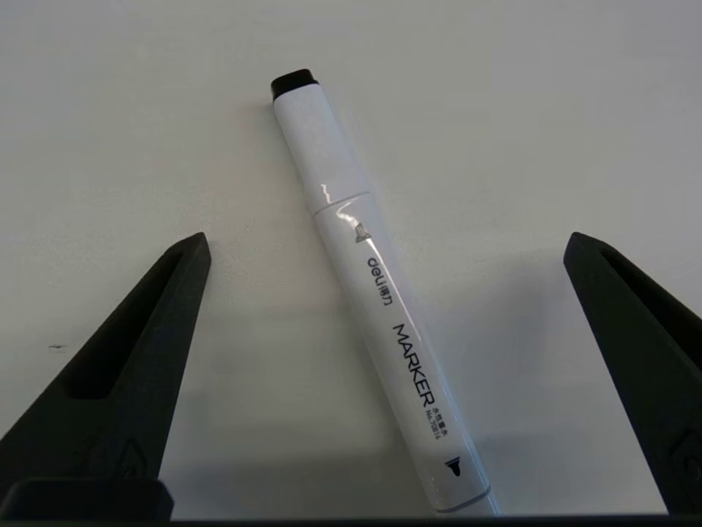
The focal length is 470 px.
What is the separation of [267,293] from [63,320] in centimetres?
5.1

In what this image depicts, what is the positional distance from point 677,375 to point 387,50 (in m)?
0.108

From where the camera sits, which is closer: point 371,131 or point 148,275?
point 148,275

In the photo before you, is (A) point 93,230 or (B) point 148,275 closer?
(B) point 148,275

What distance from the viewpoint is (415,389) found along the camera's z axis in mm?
114

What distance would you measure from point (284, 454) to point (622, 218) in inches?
4.50

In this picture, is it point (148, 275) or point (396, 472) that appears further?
point (396, 472)

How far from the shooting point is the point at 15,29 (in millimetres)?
128

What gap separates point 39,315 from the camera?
119mm

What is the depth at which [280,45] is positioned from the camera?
13.4 centimetres

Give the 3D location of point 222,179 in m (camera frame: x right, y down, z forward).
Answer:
(-0.034, -0.022, 0.127)

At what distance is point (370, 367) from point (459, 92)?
0.082 metres

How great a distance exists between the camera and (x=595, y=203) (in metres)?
0.134

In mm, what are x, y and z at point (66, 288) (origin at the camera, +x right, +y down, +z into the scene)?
(-72, 6, 120)

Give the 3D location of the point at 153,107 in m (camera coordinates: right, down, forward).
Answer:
(-0.053, -0.042, 0.128)

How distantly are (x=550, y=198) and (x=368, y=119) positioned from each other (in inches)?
2.22

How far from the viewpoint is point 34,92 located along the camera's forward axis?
12.7cm

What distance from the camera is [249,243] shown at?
4.93 inches

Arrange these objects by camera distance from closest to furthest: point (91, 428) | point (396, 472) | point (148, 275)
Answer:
point (91, 428)
point (148, 275)
point (396, 472)

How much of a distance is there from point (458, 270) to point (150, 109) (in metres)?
0.094

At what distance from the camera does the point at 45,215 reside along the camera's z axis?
12.2 cm

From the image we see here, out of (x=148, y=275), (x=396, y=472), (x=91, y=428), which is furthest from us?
(x=396, y=472)

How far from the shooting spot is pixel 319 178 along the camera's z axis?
11.8 cm
